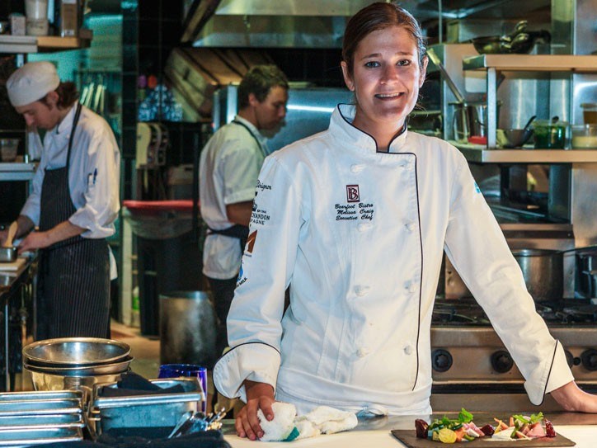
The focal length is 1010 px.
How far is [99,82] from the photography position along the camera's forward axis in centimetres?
889

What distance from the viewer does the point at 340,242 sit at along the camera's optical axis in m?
2.32

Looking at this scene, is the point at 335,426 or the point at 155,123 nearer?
the point at 335,426

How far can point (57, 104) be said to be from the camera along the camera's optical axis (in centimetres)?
488

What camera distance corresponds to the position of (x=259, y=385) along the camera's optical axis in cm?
213

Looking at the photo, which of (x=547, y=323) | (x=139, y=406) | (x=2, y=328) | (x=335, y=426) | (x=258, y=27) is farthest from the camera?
(x=258, y=27)

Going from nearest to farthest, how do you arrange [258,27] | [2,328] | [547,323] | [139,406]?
[139,406] < [547,323] < [2,328] < [258,27]

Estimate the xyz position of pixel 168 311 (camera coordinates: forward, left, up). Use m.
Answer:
(5.67, 0.73, -0.49)

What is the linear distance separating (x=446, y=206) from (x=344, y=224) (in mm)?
276

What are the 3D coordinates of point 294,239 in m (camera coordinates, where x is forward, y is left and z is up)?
(2.33, 0.01, -0.04)

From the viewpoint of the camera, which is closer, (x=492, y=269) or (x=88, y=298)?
(x=492, y=269)

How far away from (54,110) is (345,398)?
3.01 metres

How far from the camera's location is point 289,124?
19.4 feet

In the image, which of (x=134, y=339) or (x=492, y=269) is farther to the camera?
(x=134, y=339)

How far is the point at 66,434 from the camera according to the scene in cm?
175

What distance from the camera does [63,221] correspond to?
15.9 ft

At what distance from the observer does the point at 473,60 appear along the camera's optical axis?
12.9ft

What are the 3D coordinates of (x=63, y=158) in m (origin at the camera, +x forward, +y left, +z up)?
(4.86, 1.14, 0.31)

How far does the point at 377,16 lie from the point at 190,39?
498 centimetres

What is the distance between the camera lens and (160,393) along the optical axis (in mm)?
1748

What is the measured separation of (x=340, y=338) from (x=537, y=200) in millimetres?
2608

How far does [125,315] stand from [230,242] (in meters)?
3.88

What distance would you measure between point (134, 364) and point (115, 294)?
1.84 m
